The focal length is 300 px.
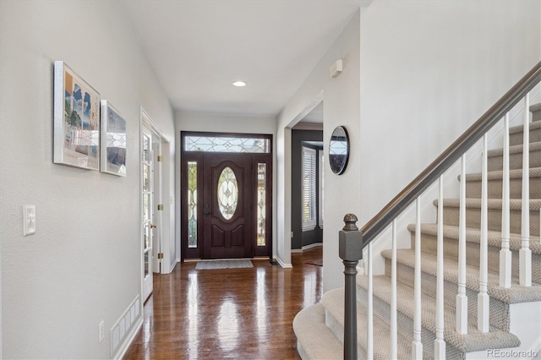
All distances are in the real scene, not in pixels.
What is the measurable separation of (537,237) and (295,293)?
2.62 meters

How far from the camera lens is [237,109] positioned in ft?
17.4

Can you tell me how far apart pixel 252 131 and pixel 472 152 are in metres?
3.86

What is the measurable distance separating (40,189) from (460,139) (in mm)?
1894

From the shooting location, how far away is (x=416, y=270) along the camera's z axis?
1327 millimetres

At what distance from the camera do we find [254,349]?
241cm

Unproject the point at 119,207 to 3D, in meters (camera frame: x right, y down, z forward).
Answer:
(-1.15, 0.21, 2.29)

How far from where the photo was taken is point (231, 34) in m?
2.72

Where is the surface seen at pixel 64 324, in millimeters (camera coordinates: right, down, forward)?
(-989, 693, 1442)

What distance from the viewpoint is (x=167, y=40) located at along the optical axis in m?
2.81

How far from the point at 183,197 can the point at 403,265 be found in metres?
4.30

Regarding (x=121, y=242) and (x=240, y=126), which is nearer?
(x=121, y=242)

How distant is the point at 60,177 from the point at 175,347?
1737 mm

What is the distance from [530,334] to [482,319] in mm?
235

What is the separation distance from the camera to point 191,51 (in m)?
3.07

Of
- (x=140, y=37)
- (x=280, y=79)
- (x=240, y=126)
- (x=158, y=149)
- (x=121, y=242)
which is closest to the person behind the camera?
(x=121, y=242)

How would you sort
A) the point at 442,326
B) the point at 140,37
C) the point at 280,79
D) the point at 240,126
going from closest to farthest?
the point at 442,326, the point at 140,37, the point at 280,79, the point at 240,126

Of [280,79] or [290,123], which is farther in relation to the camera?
[290,123]

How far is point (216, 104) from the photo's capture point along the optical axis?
499 centimetres

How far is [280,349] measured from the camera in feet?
7.93

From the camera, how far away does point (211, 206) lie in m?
5.65

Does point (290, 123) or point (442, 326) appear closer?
point (442, 326)

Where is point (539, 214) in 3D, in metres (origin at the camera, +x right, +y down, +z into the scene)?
(1.47, 0.19, 1.64)
